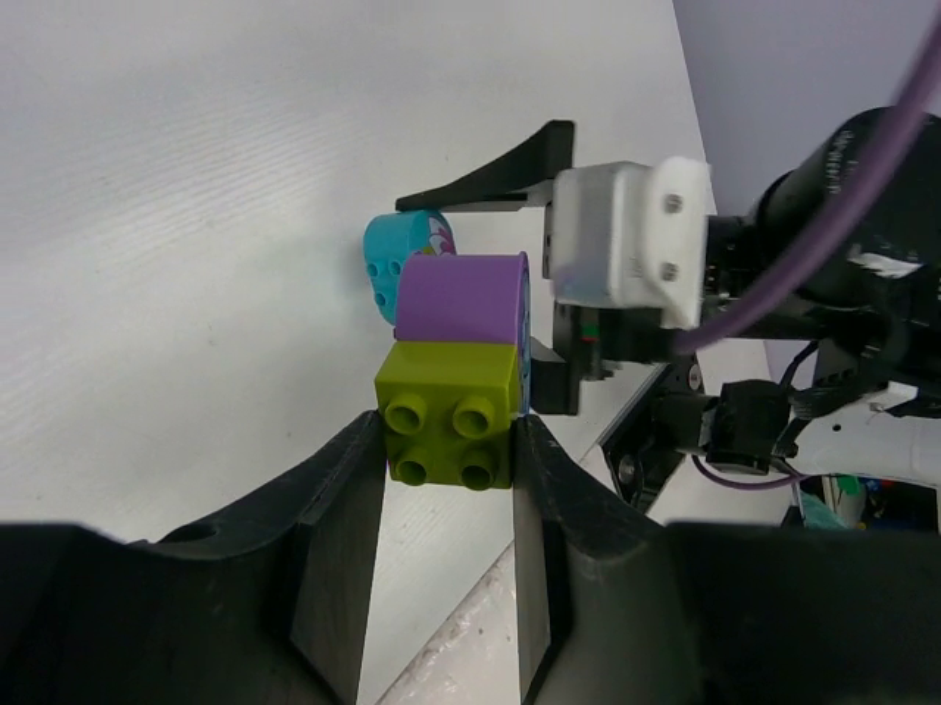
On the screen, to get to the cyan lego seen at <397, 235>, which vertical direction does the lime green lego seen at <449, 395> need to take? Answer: Up.
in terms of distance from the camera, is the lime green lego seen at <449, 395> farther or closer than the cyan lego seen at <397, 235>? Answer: Closer.
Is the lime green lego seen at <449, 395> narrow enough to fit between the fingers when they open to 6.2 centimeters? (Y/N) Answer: Y.
